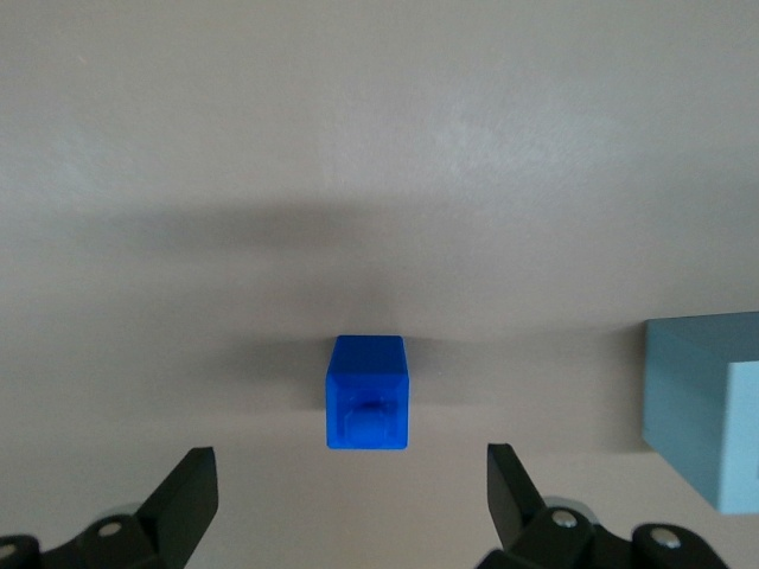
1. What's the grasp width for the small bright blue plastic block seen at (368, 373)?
I'd estimate 43 mm.
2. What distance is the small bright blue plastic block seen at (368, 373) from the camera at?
The small bright blue plastic block seen at (368, 373) sits about 244 mm away.
